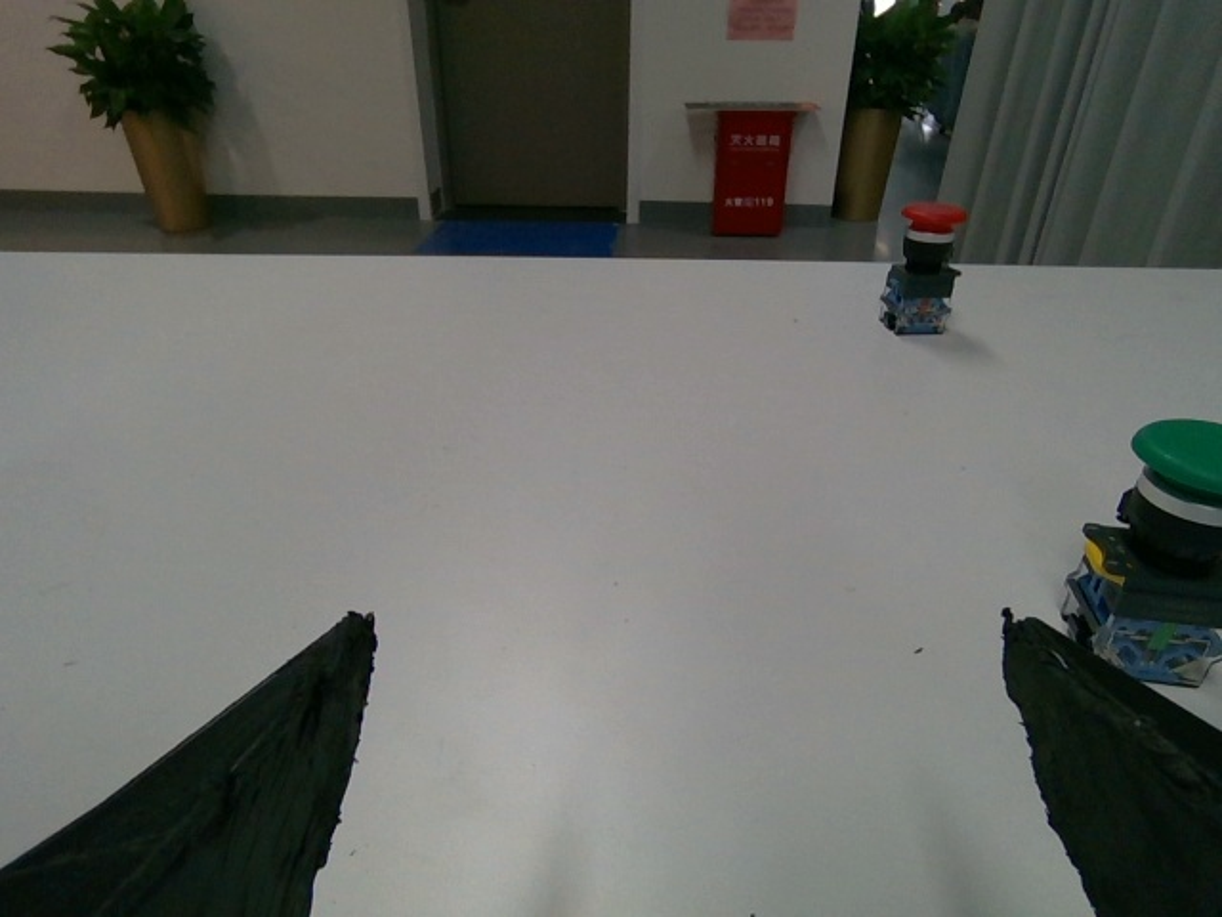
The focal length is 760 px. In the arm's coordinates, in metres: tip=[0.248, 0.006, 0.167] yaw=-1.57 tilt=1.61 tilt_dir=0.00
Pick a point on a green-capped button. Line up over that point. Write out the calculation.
Green-capped button: pixel (1165, 554)
Going straight down, the gripper lands: below the image
Gap right in the image ~ 0.144 m
Gap up in the image ~ 0.095 m
Image right, in the arm's axes = (cos(yaw), sin(yaw)) = (cos(-1.57), sin(-1.57)) = (0.001, -1.000)
Image up, in the arm's axes = (-sin(yaw), cos(yaw)) = (1.000, 0.001)
Move = gap right * image right + gap up * image up = 0.144 * (0.001, -1.000) + 0.095 * (1.000, 0.001) = (0.095, -0.144) m
New position = tip + move = (0.248, 0.006) + (0.095, -0.144) = (0.343, -0.138) m
Length of the move = sqrt(0.095**2 + (-0.144)**2) = 0.173 m
Lined up before the move (within 0.02 m)? 0.173 >= 0.02, so no
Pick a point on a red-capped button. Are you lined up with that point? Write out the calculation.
Red-capped button: pixel (925, 268)
Going straight down, the gripper lands: below the image
Gap right in the image ~ 0.182 m
Gap up in the image ~ 0.388 m
Image right, in the arm's axes = (cos(yaw), sin(yaw)) = (cos(-1.57), sin(-1.57)) = (0.001, -1.000)
Image up, in the arm's axes = (-sin(yaw), cos(yaw)) = (1.000, 0.001)
Move = gap right * image right + gap up * image up = 0.182 * (0.001, -1.000) + 0.388 * (1.000, 0.001) = (0.388, -0.182) m
New position = tip + move = (0.248, 0.006) + (0.388, -0.182) = (0.636, -0.176) m
Length of the move = sqrt(0.388**2 + (-0.182)**2) = 0.429 m
Lined up (within 0.02 m)? 0.429 >= 0.02, so no
